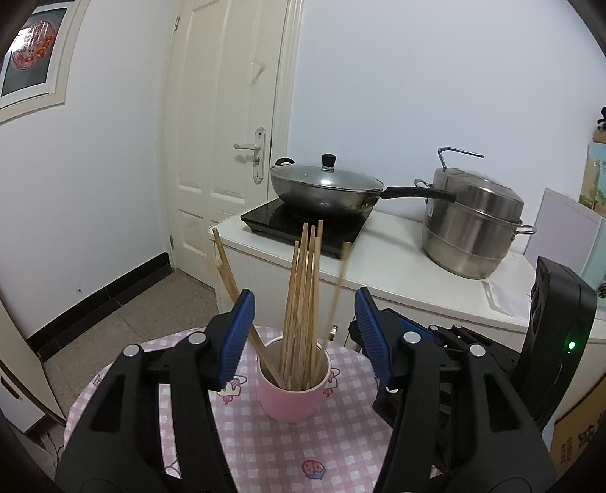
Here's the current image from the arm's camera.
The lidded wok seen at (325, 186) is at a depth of 50.5 cm.
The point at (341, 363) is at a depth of 33.5 cm.
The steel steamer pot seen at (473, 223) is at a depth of 42.2 cm.
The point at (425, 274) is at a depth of 48.1 cm.
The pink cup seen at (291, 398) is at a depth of 19.3 cm.
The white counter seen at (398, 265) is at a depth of 51.0 cm.
